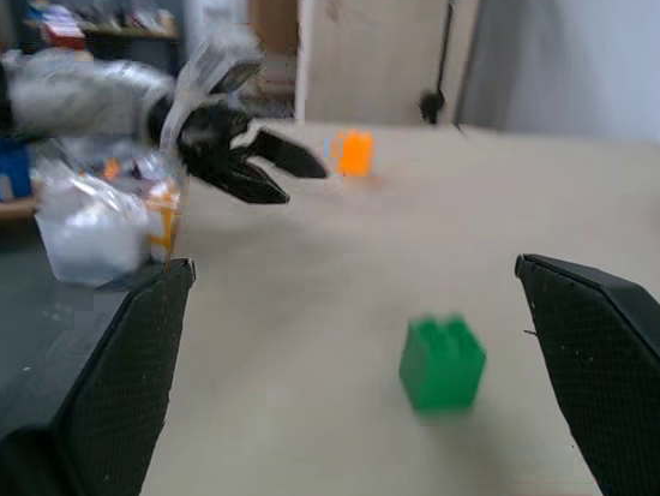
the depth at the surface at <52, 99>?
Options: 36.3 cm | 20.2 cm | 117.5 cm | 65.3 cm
36.3 cm
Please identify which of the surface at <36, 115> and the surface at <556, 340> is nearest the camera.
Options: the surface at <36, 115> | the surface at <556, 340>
the surface at <556, 340>
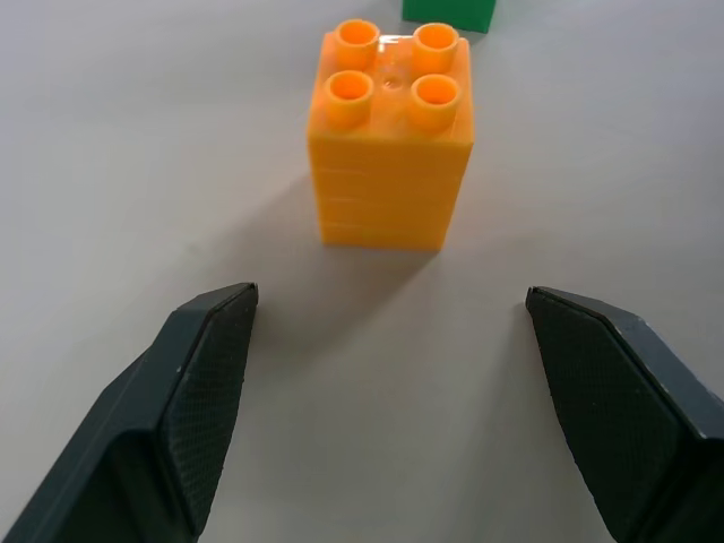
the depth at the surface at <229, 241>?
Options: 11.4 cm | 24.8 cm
11.4 cm
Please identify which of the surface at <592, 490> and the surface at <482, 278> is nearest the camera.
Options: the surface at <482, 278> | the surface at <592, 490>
the surface at <592, 490>
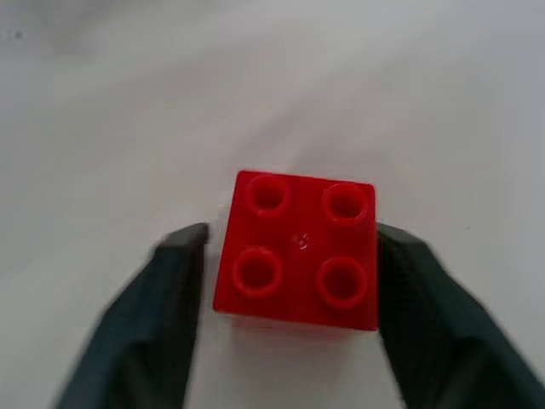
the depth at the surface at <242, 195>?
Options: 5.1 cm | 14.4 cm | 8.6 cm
8.6 cm
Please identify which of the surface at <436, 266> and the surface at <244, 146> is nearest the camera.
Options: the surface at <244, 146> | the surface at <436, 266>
the surface at <436, 266>
